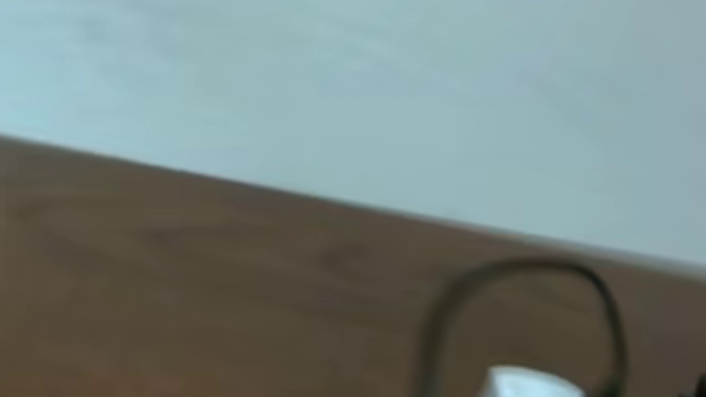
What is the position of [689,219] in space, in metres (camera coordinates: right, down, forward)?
(0.284, 0.018, 0.604)

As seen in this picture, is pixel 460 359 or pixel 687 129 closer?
pixel 460 359

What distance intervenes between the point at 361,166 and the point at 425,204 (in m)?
0.067

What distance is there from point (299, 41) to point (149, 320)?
24.9 centimetres

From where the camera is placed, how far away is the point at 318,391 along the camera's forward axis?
16.56 inches

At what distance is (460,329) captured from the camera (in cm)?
49.8

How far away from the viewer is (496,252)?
1.958ft

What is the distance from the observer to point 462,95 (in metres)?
0.567

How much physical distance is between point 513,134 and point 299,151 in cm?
17.9

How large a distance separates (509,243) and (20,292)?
15.41 inches

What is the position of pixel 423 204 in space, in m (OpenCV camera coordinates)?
(0.061, 0.006, 0.617)

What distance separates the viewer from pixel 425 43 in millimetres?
548

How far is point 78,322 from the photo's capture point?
1.407 ft

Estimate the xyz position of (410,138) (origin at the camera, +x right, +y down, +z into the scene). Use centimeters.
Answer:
(4.8, -5.0, 58.8)

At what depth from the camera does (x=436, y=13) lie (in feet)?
1.760

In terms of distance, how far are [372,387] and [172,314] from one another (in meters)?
0.139

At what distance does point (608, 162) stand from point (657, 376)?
0.586ft

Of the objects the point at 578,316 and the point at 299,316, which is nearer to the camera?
the point at 299,316

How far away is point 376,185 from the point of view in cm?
61.2

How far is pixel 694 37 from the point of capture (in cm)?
53.1

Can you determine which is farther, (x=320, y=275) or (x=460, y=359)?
(x=320, y=275)

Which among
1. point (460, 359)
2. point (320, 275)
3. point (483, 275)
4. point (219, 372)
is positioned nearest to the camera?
point (219, 372)

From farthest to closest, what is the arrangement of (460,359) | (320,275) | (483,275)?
1. (483,275)
2. (320,275)
3. (460,359)
